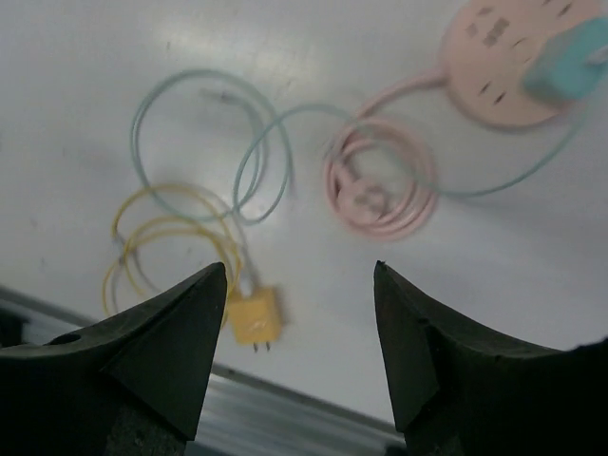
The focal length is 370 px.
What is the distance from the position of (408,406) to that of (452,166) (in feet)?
0.83

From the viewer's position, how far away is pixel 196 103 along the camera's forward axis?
32.3 centimetres

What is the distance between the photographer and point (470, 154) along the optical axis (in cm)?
30.5

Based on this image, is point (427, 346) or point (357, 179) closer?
point (427, 346)

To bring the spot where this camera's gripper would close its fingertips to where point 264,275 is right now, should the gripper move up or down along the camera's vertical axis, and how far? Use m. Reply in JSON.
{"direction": "down", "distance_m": 0.028}

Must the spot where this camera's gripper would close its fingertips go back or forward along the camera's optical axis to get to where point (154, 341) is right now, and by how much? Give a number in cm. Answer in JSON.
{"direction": "back", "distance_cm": 6.3}

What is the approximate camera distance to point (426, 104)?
0.986 ft

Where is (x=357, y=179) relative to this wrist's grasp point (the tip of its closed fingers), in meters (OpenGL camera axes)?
(0.045, 0.059, -0.171)

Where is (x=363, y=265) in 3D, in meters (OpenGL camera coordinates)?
(0.047, -0.036, -0.338)

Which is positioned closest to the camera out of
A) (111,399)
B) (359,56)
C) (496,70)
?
(111,399)

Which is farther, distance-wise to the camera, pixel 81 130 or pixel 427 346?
pixel 81 130

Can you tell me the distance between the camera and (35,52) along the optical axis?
330mm

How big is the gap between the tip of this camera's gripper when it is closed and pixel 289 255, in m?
0.20

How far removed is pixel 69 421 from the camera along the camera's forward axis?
0.197 ft

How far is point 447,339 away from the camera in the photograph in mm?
74

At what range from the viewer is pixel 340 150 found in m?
0.32

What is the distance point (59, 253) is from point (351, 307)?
11.73 inches

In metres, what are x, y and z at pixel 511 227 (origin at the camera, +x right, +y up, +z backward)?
(0.170, -0.001, -0.315)

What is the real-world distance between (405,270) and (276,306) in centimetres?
12.5

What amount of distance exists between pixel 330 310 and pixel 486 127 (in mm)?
208

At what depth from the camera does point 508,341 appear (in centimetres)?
7.5

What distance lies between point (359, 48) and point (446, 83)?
7.5cm

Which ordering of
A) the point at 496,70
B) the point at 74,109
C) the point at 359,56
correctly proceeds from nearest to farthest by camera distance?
the point at 496,70 < the point at 359,56 < the point at 74,109

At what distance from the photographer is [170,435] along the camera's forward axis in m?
0.10

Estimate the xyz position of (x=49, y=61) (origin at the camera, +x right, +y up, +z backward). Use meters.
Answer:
(-0.234, 0.148, -0.330)

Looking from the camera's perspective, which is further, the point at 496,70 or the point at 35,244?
the point at 35,244
